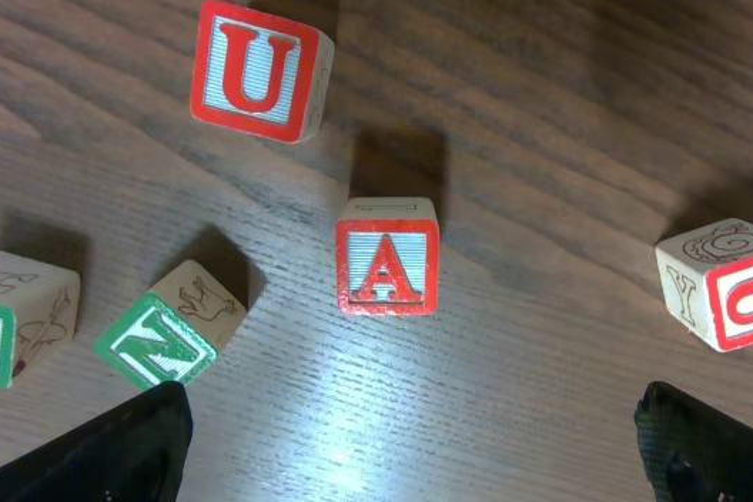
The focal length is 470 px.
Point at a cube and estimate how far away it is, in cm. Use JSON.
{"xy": [14, 294], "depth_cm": 14.4}
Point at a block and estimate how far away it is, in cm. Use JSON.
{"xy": [735, 280], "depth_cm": 13.9}
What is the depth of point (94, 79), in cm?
14.7
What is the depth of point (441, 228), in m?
0.164
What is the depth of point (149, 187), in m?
0.158
